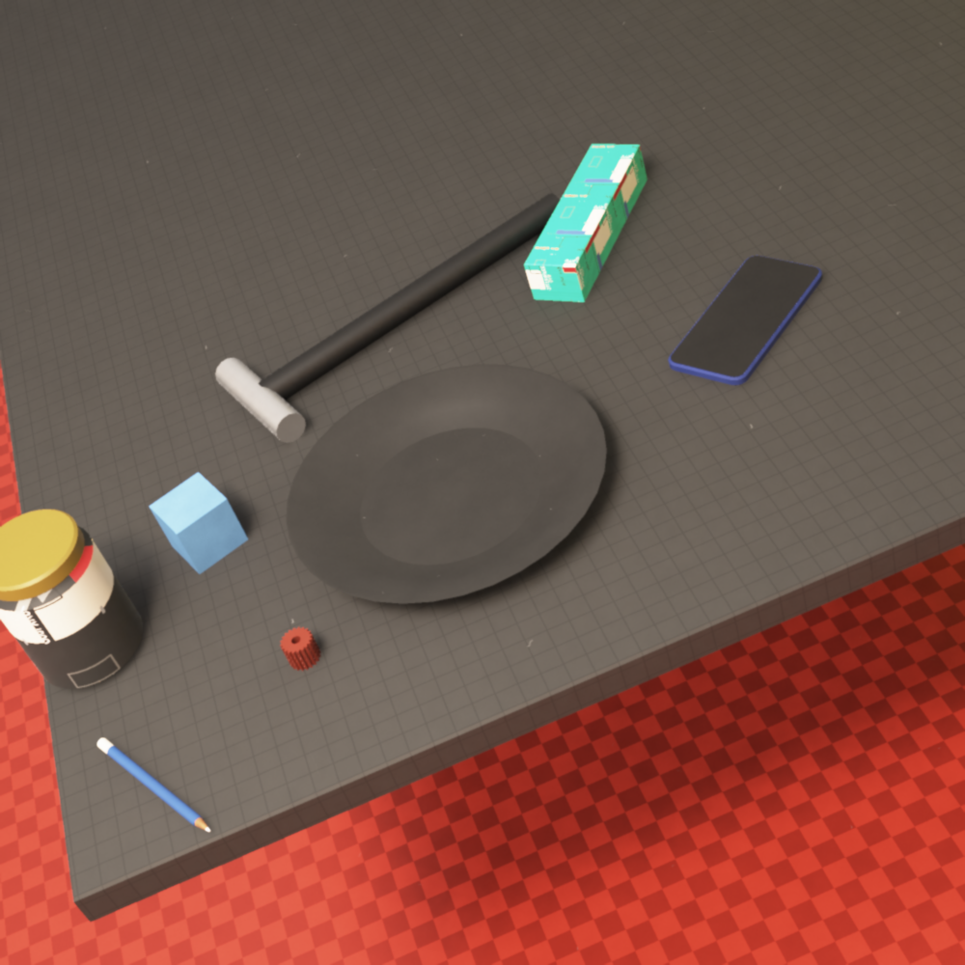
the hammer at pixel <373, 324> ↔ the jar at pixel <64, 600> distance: 1.3 ft
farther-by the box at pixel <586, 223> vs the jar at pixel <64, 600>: 0.8 ft
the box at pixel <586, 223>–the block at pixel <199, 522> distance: 1.4 ft
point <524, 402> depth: 4.0 ft
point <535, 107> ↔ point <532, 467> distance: 1.7 ft
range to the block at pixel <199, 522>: 3.8 ft
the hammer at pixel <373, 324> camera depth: 4.3 ft
